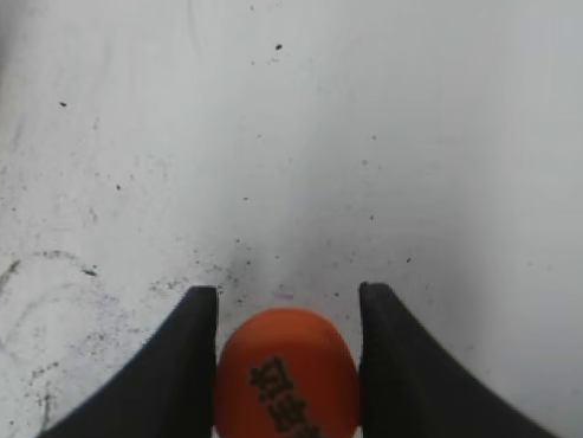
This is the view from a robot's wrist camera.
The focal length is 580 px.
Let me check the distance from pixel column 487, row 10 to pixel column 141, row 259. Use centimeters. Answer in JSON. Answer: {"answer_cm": 11.6}
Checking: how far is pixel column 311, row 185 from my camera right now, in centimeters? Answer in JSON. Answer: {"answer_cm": 15.4}
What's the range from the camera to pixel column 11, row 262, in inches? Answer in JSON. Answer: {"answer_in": 6.1}
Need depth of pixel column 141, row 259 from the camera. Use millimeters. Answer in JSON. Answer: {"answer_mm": 153}
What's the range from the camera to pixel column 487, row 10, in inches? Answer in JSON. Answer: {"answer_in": 6.3}
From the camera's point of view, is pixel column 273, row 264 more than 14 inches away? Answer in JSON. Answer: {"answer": false}
